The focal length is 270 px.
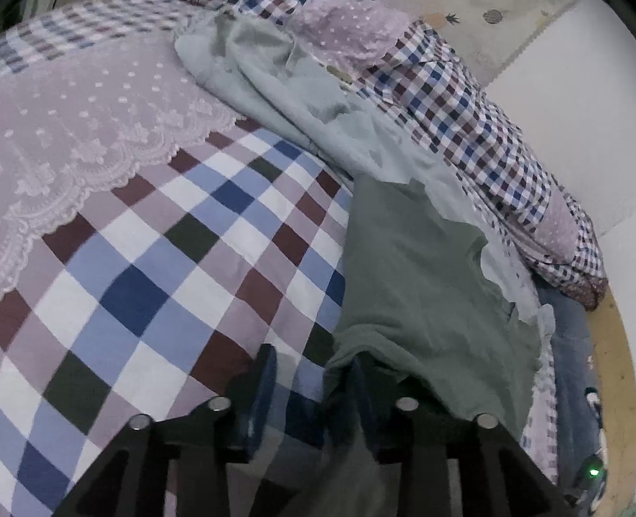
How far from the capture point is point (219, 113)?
22.0 cm

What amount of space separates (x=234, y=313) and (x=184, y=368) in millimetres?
37

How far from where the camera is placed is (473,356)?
21.8 centimetres

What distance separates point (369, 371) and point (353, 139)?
0.811ft

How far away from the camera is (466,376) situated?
8.06 inches

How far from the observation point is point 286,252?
0.175 metres

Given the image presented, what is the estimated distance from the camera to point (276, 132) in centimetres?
24.8

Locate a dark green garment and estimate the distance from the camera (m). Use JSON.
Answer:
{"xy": [421, 286], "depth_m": 0.216}

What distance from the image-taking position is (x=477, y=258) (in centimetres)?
30.9

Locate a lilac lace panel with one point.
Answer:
(74, 123)

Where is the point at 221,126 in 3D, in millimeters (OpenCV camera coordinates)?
(-84, -119, 211)

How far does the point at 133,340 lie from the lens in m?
0.089

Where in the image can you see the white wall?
[571, 123]

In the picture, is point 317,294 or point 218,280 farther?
point 317,294

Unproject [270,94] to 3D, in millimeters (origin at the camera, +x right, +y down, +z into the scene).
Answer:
(-48, -172, 243)

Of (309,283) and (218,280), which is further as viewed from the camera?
(309,283)

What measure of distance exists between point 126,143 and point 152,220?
75 millimetres

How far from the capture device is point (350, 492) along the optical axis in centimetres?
10.0

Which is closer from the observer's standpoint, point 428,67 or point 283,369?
point 283,369

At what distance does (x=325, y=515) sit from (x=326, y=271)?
0.506 ft
